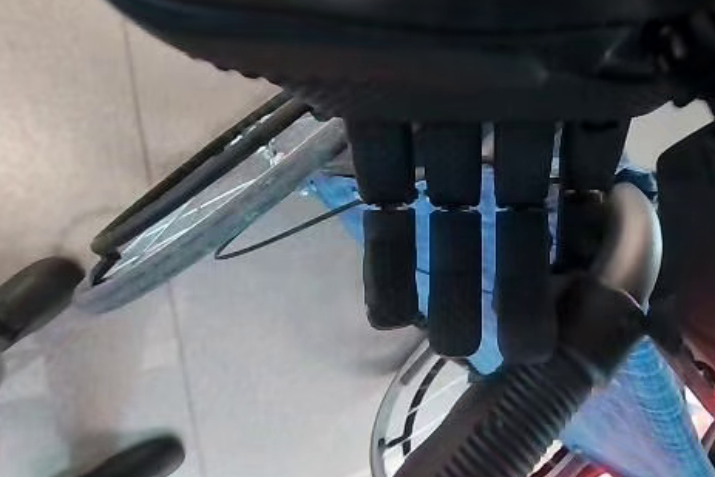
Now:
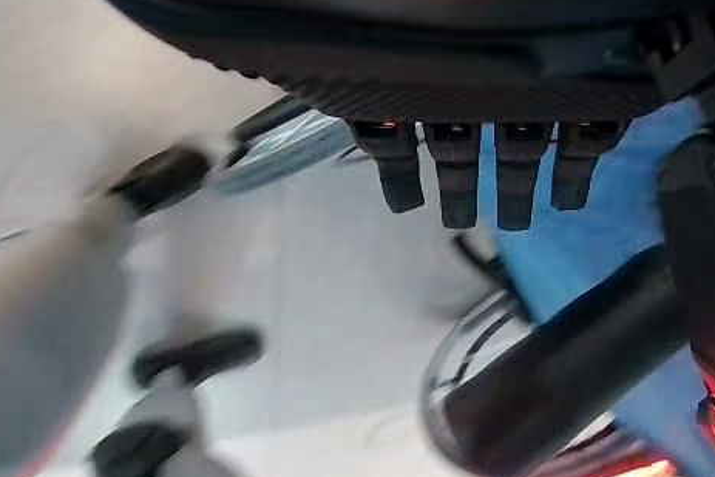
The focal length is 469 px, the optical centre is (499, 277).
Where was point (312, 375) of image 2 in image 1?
[246, 467]
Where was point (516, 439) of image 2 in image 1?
moved
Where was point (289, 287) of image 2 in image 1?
[201, 380]
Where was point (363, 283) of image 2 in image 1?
[284, 356]
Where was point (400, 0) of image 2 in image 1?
on the gripper
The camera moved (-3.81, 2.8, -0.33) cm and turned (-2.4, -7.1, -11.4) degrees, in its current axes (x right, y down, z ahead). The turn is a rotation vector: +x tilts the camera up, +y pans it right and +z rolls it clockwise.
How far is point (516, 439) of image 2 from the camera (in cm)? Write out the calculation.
Match in image 1: it moved, so can't triangulate
Estimated depth ≈ 8.9 cm
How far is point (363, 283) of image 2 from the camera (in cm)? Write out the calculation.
Match in image 1: (284, 356)
Lens distortion: small
With the camera's turn undone = (284, 356) rotated by (2.4, 7.1, 11.4) degrees = (343, 297)
Disparity in x = 343 - 363 = -20 px
Pixels from centre = 343 - 499 = -156 px
Depth = (focal length × move right - pixels from centre × move ahead) / disparity = (469 × (-3.81) - (-156) × (-0.33)) / (-20) = (-1786.89 - 51.48) / (-20) = -1838.37 / (-20) = 91.9 cm
